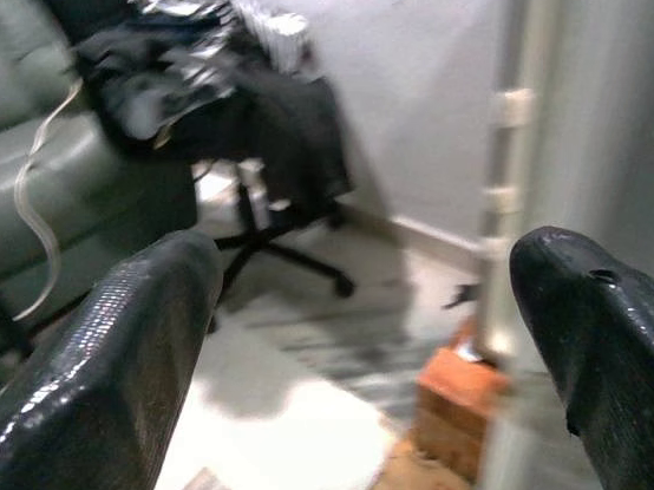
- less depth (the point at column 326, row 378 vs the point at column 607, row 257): point at column 607, row 257
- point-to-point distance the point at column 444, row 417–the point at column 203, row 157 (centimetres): 63.8
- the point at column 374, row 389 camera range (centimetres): 101.0
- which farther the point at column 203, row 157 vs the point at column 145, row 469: point at column 203, row 157
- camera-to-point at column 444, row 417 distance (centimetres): 80.7
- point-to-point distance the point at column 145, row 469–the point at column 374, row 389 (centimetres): 98.6
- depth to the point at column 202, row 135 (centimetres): 89.2
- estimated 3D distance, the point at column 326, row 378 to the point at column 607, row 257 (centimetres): 100.3
